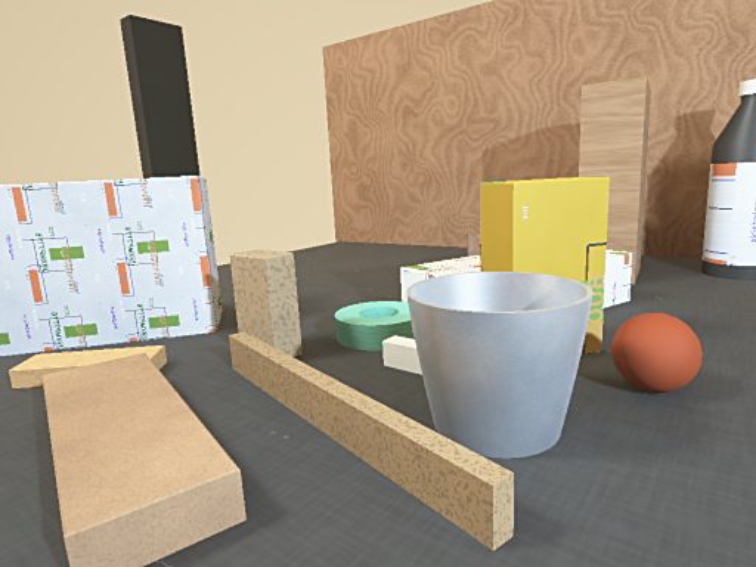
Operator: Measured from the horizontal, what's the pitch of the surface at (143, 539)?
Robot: ~90 degrees
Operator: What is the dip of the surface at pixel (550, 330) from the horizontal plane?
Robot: ~83 degrees
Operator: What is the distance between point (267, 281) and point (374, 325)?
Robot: ~3.2 inches
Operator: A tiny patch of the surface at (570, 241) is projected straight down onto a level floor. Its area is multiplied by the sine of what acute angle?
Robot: ~0 degrees
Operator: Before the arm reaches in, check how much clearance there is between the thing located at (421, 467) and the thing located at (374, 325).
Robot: ~2.7 inches
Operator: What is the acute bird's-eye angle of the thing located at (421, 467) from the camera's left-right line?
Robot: ~52 degrees
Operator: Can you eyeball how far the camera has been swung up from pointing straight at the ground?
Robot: ~78 degrees
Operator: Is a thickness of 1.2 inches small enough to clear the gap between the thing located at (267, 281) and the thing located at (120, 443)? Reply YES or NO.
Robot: YES
